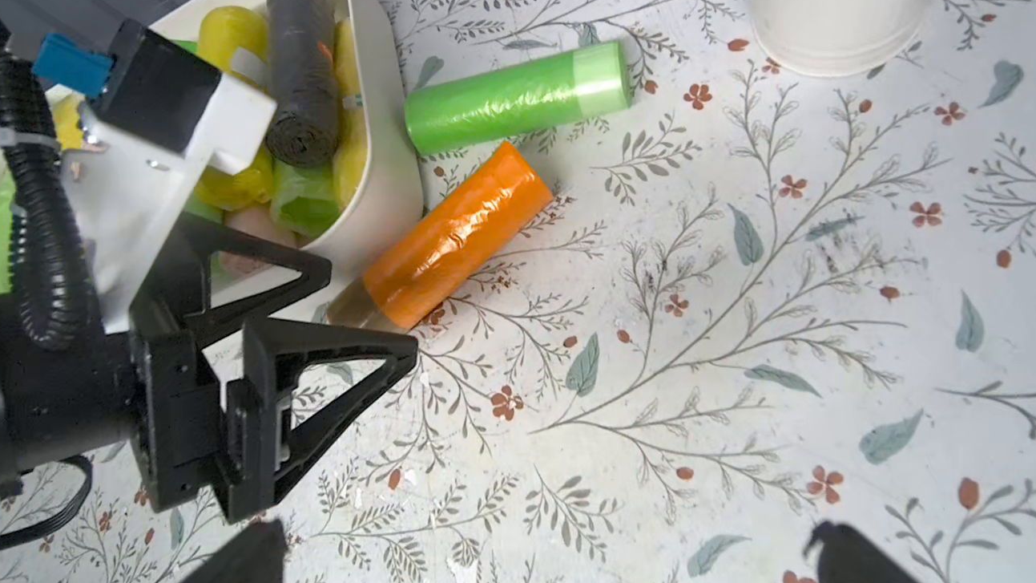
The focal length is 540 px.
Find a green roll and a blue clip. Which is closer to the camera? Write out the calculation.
Green roll: pixel (575, 85), depth ≈ 32.0 cm
Blue clip: pixel (68, 65), depth ≈ 16.4 cm
Comparison: 16.4 < 32.0
Closer: blue clip
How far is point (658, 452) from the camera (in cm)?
27.5
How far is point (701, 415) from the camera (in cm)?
27.4
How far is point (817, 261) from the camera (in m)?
0.279
